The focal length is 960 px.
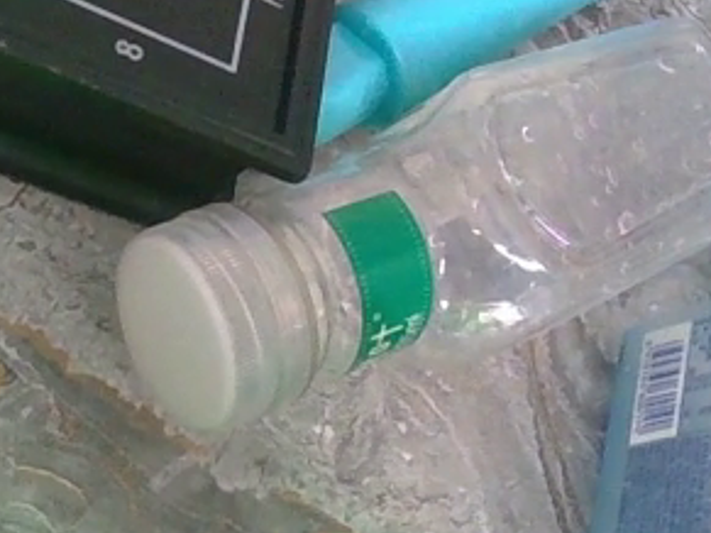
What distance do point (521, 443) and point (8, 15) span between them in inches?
6.35

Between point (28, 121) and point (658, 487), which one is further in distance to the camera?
point (658, 487)

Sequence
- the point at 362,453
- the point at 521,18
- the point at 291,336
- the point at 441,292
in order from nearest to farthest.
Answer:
the point at 291,336
the point at 441,292
the point at 362,453
the point at 521,18

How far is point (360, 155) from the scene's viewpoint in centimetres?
20.0

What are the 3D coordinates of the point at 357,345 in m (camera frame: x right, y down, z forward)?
(0.000, 0.015, 0.181)

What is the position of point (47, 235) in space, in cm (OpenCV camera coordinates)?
(-6.4, -0.6, 19.6)

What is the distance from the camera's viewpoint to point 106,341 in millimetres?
196

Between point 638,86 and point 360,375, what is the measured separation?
0.303 feet

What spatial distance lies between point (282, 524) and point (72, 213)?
80mm

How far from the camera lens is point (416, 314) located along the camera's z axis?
0.188m

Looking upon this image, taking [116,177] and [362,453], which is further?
[362,453]

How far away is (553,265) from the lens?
196 mm

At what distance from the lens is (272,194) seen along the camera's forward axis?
183mm

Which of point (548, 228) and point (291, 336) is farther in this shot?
point (548, 228)

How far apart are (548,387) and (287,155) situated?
11.6 centimetres

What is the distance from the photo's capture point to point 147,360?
0.178 metres

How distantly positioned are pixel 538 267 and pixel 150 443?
87mm

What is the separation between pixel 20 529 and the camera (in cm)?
17.5

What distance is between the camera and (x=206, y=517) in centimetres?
19.6

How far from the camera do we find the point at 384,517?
0.721 ft

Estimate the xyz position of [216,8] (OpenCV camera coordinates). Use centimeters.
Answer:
(-2.7, -5.0, 18.7)

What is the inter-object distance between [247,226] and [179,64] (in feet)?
0.112

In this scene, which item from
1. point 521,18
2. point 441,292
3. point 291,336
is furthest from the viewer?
point 521,18
